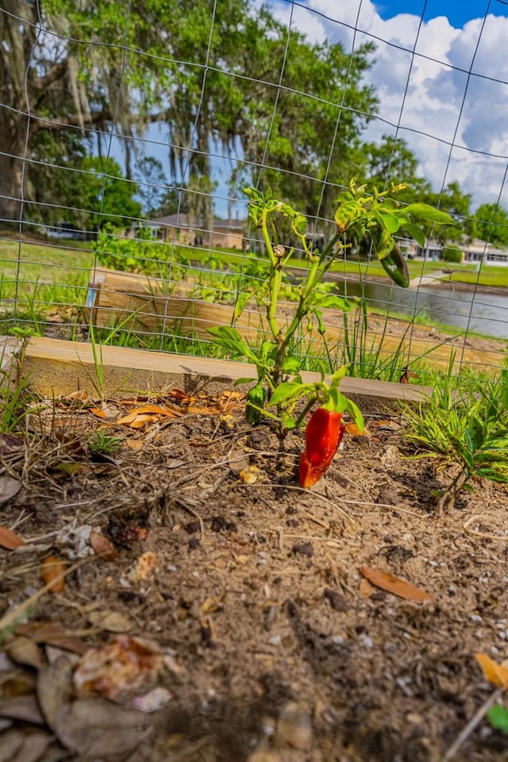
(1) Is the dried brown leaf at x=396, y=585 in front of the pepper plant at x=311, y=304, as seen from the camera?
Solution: Yes
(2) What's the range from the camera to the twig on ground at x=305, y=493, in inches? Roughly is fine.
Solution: 35 inches
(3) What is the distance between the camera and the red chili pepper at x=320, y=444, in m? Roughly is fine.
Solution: 0.85 meters
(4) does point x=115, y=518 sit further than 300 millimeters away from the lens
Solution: Yes
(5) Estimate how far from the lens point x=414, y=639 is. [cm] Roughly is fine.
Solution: 70 centimeters
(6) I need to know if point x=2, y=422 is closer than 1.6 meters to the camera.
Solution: Yes
